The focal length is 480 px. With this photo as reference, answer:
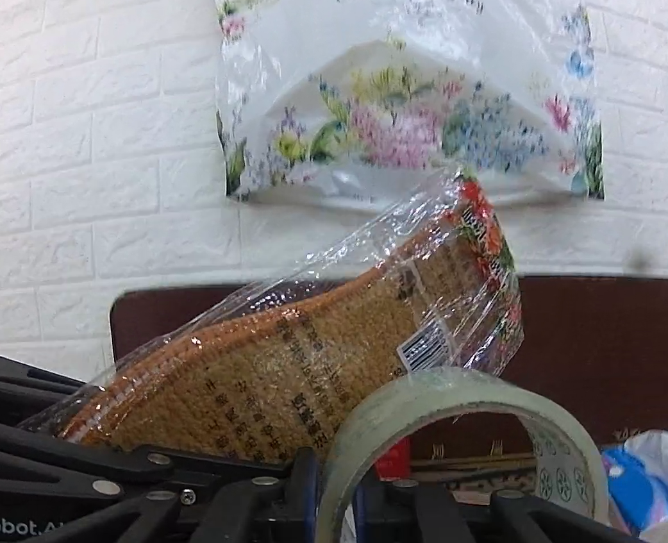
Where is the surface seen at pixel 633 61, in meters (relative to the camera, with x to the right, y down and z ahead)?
(0.420, -0.320, 0.540)

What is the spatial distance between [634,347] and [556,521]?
564mm

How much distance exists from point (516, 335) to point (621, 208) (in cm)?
46.4

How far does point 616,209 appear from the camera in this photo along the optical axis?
55.0cm

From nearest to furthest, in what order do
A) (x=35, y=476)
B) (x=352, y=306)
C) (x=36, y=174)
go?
(x=35, y=476)
(x=352, y=306)
(x=36, y=174)

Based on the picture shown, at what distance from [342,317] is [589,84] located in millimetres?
514

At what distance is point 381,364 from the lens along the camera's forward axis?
0.567 ft

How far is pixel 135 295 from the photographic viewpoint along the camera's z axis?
0.54 metres

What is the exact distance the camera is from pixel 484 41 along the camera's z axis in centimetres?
47.1

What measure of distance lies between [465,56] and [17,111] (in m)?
0.58

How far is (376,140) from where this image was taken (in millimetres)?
506

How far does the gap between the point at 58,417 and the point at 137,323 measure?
1.415 ft

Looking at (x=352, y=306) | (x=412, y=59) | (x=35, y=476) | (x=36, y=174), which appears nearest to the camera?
(x=35, y=476)

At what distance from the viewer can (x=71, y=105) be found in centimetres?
54.1

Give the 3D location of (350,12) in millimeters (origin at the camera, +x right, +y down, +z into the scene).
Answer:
(17, -281, 462)

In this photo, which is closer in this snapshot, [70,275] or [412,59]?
[412,59]

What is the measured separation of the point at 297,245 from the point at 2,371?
16.31 inches

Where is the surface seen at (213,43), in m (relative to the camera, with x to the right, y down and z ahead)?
(-0.147, -0.290, 0.537)

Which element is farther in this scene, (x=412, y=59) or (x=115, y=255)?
(x=115, y=255)

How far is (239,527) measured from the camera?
0.07 meters

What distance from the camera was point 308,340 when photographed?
0.525 feet

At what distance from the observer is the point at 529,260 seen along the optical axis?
0.55 metres

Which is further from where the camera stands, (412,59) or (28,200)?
(28,200)
